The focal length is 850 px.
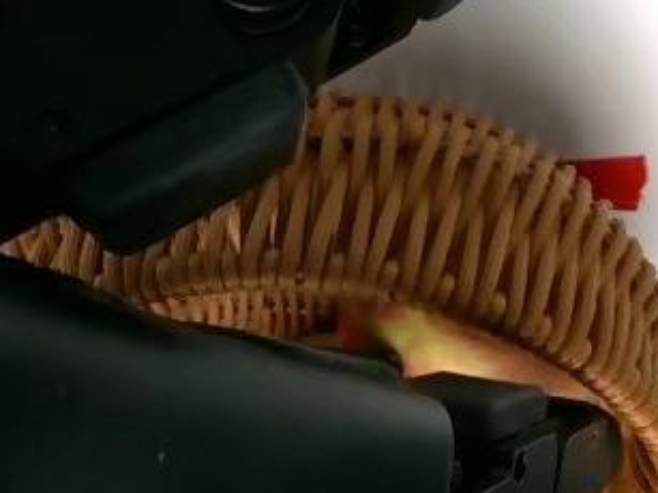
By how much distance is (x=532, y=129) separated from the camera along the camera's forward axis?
9.05 inches

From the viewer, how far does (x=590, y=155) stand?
23.3 centimetres

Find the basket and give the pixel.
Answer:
(500,221)

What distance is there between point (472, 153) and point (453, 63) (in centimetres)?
9.7

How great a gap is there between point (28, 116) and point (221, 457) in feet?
0.104

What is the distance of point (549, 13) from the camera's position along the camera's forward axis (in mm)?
204

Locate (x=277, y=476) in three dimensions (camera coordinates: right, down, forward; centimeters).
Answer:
(-0.4, 2.0, 7.4)

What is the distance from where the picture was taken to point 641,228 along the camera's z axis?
25.1 cm

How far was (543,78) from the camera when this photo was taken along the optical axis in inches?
8.58

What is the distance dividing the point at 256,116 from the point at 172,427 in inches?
1.11

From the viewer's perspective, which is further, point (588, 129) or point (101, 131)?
point (588, 129)

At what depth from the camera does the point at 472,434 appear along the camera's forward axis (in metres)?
0.112

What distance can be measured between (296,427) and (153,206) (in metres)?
0.023

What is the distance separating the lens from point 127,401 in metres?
0.067

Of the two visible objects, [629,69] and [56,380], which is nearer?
[56,380]

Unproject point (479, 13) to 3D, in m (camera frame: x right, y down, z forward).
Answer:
(0.038, -0.058, 0.207)

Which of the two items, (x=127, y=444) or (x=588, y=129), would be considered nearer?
(x=127, y=444)

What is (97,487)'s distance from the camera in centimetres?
6.5
